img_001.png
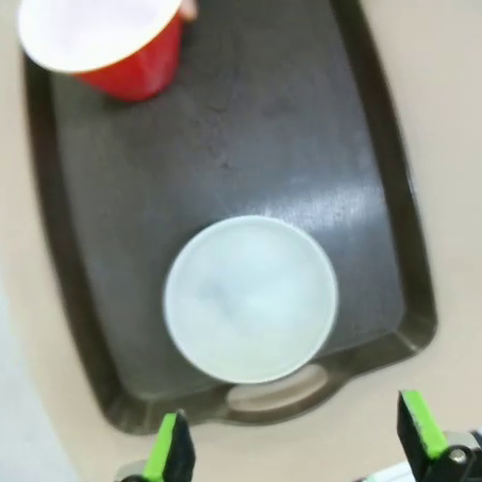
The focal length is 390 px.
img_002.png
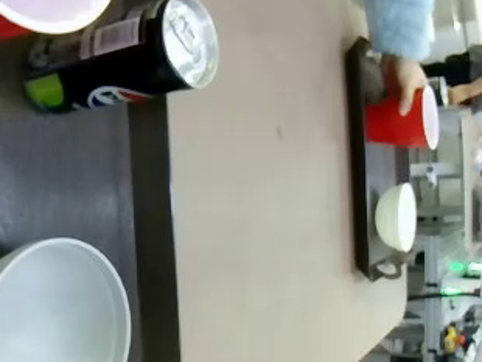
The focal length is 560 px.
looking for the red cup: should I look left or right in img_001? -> left
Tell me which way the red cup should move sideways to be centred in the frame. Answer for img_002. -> left
